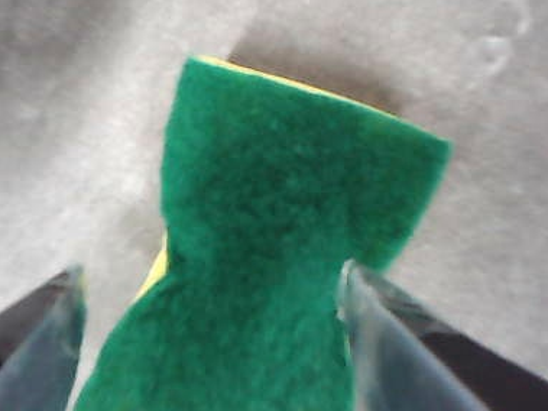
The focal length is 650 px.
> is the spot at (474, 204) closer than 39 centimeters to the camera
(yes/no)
Yes
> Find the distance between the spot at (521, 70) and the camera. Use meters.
Approximately 0.186 meters
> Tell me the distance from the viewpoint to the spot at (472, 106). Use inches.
Approximately 7.4 inches
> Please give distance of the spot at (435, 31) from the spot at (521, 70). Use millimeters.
Approximately 26 millimeters
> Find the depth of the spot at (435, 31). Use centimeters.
Approximately 18.6 centimeters
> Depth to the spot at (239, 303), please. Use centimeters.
Approximately 16.2 centimeters
